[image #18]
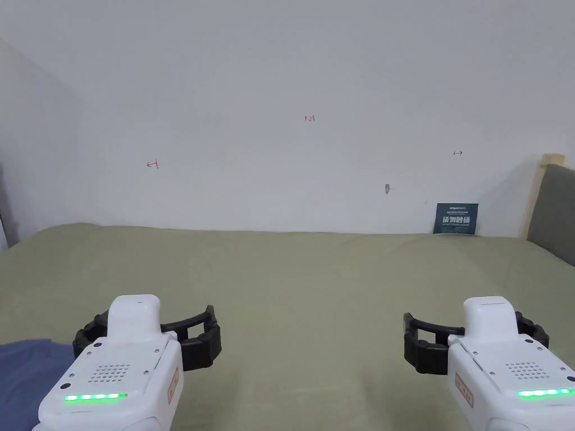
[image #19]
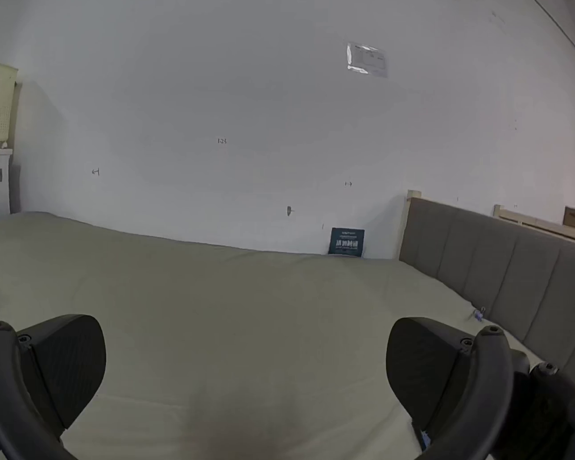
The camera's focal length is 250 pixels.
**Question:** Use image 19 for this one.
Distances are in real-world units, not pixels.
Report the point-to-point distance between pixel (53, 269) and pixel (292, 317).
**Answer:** 706 mm

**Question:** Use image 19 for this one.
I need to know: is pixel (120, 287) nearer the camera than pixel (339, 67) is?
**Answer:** yes

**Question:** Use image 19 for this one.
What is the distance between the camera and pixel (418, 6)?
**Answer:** 1004 mm

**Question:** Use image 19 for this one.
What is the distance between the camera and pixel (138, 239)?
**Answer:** 952 mm

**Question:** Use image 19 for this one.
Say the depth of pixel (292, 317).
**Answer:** 629 mm

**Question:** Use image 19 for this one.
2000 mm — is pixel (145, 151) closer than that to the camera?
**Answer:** yes

